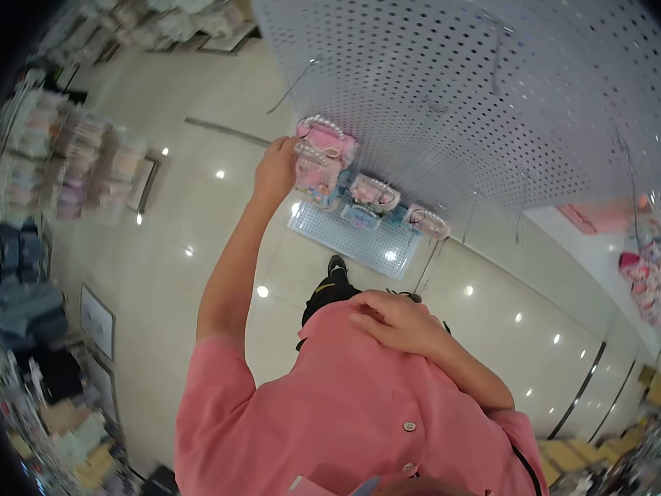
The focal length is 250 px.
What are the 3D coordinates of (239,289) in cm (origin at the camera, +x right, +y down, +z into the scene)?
(-13.7, 6.0, 36.1)

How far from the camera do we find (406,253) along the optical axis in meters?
1.164

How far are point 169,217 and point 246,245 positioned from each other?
173.5cm

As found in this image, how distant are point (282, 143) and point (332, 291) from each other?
428 millimetres

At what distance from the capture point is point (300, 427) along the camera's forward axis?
6.99 inches

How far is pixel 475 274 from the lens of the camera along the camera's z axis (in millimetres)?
1367

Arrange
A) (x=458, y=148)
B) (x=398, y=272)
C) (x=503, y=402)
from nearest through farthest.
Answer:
(x=503, y=402), (x=458, y=148), (x=398, y=272)

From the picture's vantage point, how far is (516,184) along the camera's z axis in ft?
1.234

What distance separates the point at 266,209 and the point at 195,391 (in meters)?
0.291

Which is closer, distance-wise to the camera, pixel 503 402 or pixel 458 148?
pixel 503 402

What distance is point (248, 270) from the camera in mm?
378

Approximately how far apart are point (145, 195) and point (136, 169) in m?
0.441

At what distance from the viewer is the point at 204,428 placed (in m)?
0.171

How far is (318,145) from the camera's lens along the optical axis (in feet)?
1.853

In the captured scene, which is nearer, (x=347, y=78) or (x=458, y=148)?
(x=347, y=78)

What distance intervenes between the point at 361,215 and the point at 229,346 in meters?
0.765

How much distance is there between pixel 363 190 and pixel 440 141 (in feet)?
1.231

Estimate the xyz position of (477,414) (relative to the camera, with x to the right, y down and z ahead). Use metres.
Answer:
(0.174, 0.199, 0.217)

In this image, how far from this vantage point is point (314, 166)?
1.829 ft

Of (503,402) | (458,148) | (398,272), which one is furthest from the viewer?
(398,272)

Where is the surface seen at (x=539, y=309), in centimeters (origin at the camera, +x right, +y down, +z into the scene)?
(169.6, 47.6, 149.1)

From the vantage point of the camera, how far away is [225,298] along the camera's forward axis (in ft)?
1.112
